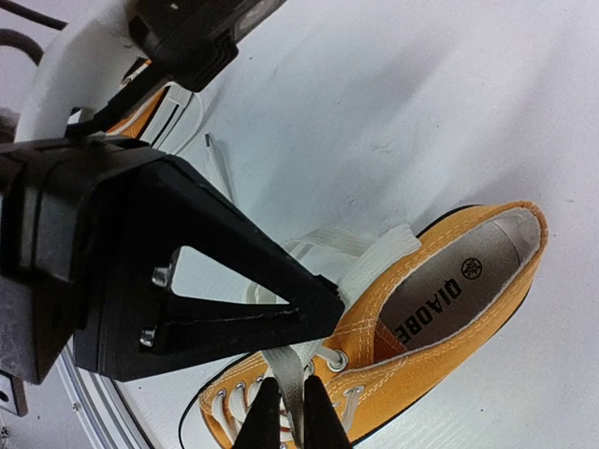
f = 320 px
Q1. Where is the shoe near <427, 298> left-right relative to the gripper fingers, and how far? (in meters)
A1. 0.070 m right.

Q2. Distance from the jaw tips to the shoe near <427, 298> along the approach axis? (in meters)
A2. 0.064 m.

